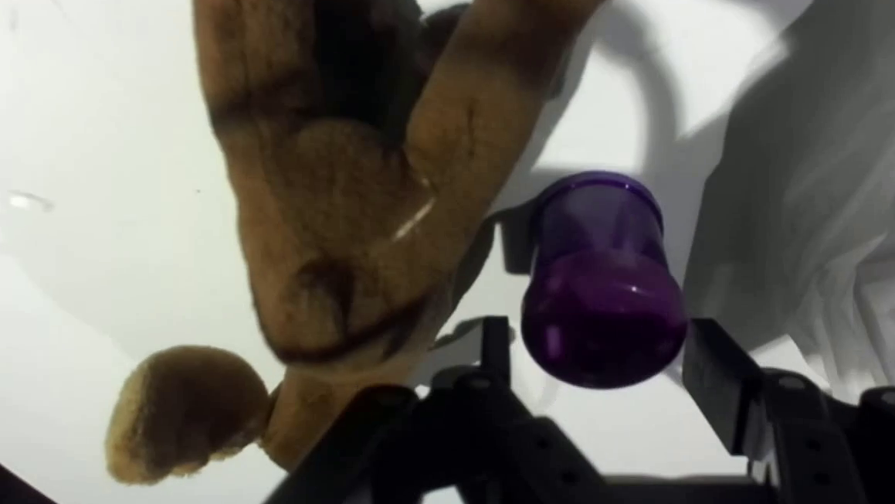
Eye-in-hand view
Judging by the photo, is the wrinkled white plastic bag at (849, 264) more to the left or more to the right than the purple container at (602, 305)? right
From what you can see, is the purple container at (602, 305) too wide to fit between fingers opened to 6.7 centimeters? no
